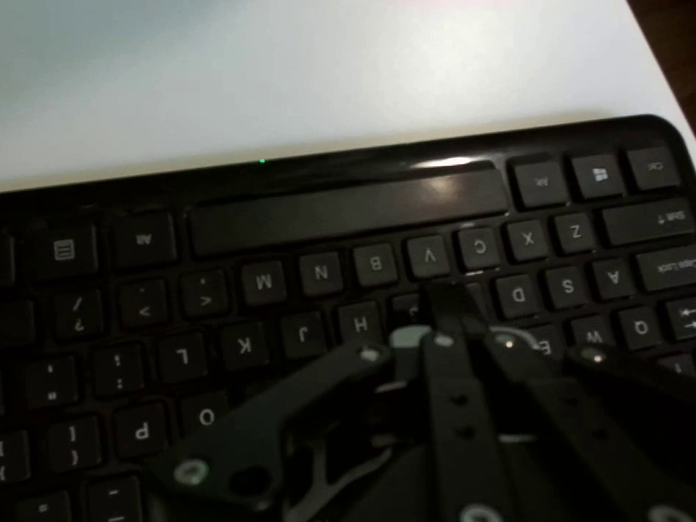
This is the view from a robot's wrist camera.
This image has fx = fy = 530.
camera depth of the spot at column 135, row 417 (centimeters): 16.3
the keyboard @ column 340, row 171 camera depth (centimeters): 19.1
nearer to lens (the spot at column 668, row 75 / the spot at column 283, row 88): spot at column 283, row 88
